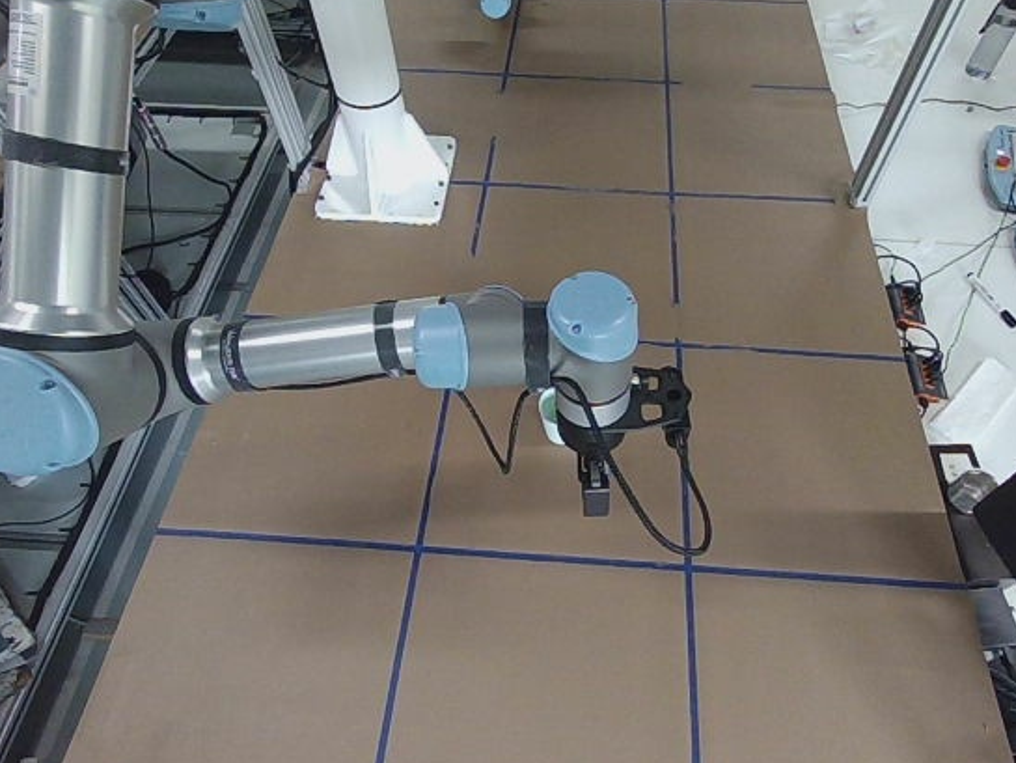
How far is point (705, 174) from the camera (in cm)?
150.1
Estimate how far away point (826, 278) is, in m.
1.330
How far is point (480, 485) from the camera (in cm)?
107.8
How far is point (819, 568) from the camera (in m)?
1.005
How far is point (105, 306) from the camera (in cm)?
60.5
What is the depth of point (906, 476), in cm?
109.0
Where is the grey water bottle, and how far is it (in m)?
(992, 43), 1.800 m
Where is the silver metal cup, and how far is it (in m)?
(966, 489), 1.083 m
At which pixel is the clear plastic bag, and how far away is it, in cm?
(862, 36), 194.8 cm
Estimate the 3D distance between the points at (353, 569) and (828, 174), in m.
1.244
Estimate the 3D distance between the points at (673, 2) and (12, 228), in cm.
178.3
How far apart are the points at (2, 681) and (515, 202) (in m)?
1.553
